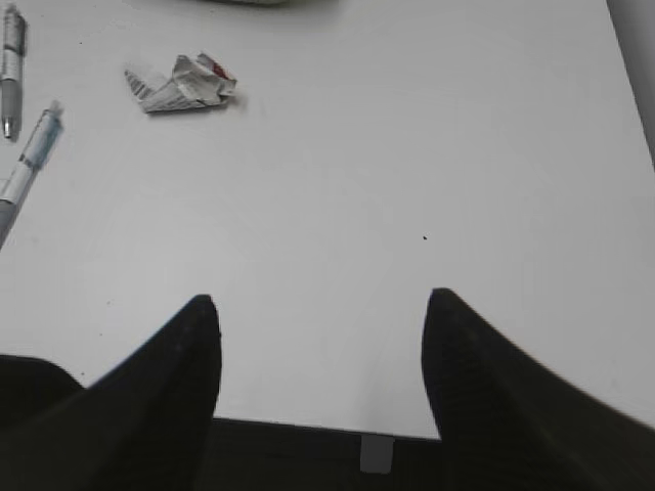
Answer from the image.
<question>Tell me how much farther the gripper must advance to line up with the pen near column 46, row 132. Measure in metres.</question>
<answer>0.274 m in the pointing direction.</answer>
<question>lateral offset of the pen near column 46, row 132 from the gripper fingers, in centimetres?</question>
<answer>About 20.0 cm to the left, I think.</answer>
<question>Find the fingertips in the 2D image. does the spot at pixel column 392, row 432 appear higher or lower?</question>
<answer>The spot at pixel column 392, row 432 is lower in the 2D image.</answer>
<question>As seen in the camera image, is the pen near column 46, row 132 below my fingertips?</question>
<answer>No.</answer>
